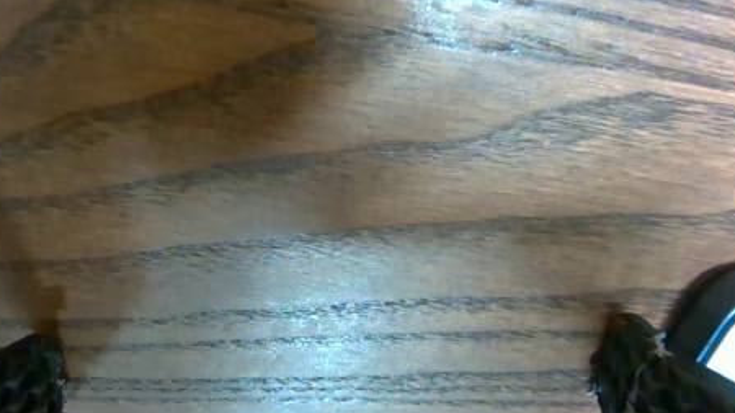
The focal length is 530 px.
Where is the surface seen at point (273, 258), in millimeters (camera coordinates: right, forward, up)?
(-16, 89, -9)

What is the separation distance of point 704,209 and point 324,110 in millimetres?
65

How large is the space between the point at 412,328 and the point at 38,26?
0.077 m

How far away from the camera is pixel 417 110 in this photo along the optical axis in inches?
3.14

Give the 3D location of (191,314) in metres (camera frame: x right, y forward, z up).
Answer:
(-0.031, 0.092, -0.019)

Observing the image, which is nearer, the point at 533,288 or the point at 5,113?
the point at 5,113

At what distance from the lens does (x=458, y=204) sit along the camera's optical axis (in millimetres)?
87

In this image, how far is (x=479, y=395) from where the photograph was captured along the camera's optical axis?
10.6 cm

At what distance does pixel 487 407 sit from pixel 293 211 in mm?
56

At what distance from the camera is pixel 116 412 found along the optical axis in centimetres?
10.0

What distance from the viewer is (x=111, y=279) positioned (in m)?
0.088

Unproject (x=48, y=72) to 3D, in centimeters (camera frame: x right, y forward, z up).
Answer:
(-4.6, 7.2, 1.9)

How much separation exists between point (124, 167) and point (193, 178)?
1.1 centimetres

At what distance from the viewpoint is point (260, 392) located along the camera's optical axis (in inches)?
3.98

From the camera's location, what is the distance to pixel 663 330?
0.103 metres

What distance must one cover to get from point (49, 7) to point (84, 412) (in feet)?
0.248

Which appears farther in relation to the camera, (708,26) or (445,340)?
(445,340)

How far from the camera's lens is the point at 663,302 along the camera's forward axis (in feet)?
0.328

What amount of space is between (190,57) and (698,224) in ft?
0.282

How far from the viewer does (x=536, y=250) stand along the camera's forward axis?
3.65 inches
